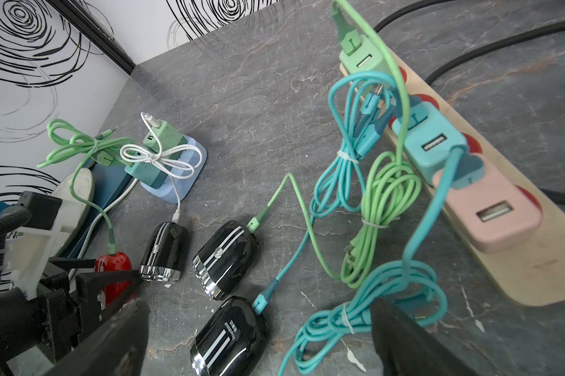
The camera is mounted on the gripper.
Operator: Tell me whether the jaws would still fall short of the beige power strip at [522, 270] once pushed 1 centimetre along their axis.
(A) No
(B) Yes
Robot: B
Operator: Are the gripper fingertips closer than 22 centimetres to the black shaver at [227, 255]?
(A) No
(B) Yes
Robot: B
